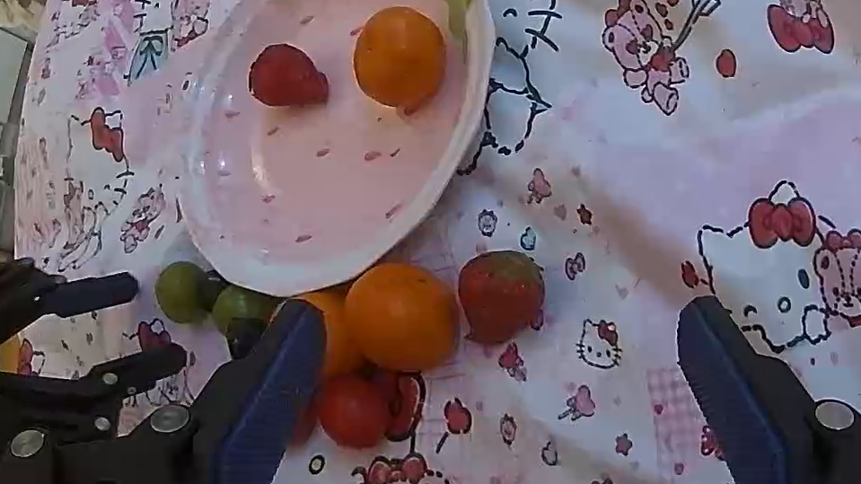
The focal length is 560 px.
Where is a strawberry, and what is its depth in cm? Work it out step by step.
Pixel: (501, 286)
Edges: (459, 298), (543, 298)
Size in the image = 543 − 459 = 84 px
Real size ≈ 3.0 cm
Distance = focal length × real size ÷ size in the image = 560 × 3.0 ÷ 84 = 20.0 cm
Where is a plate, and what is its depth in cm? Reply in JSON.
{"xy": [291, 200], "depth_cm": 27.0}
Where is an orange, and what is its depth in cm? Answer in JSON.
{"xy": [400, 314], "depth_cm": 19.2}
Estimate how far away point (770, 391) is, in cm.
7.8
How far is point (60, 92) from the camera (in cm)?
36.3
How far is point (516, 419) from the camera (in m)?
0.18
